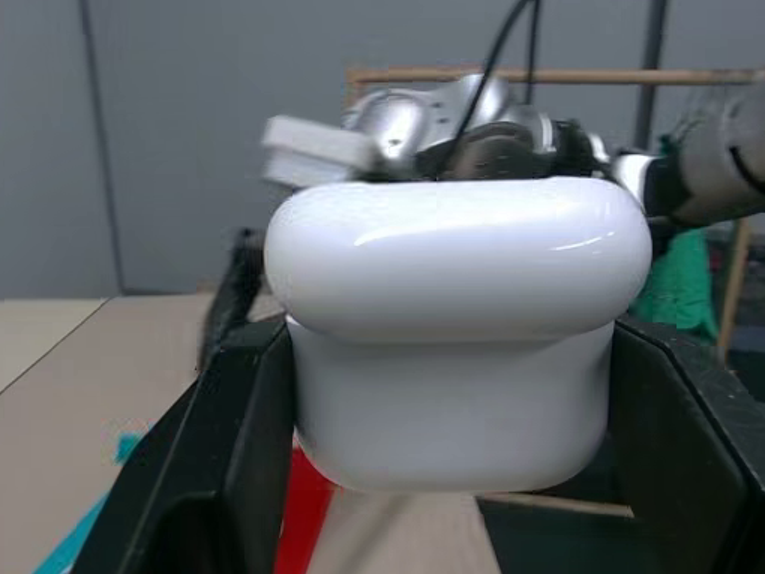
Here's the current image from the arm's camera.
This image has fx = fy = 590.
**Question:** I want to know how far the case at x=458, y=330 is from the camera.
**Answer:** 3.2 inches

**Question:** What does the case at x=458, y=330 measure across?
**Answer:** 1.9 inches

